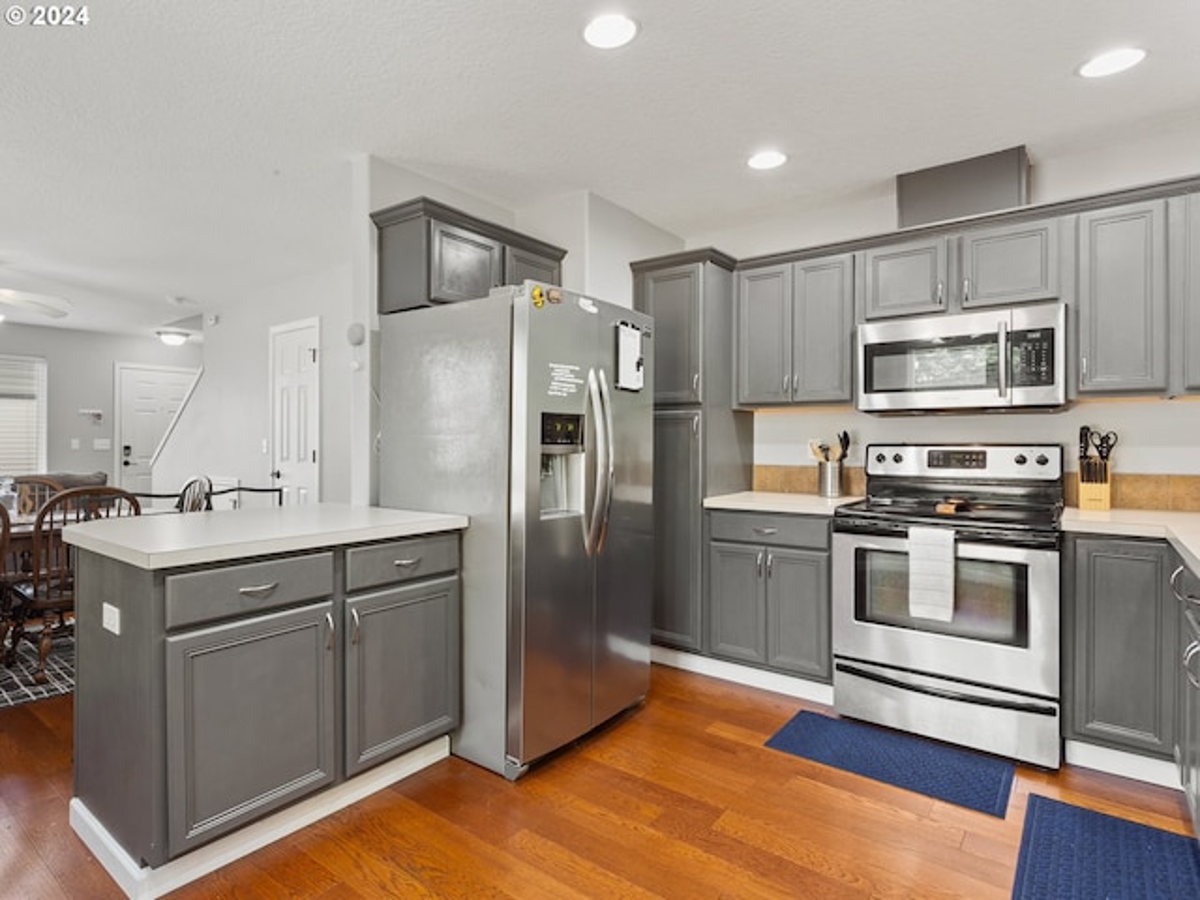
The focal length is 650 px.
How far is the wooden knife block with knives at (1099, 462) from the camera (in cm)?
290.1
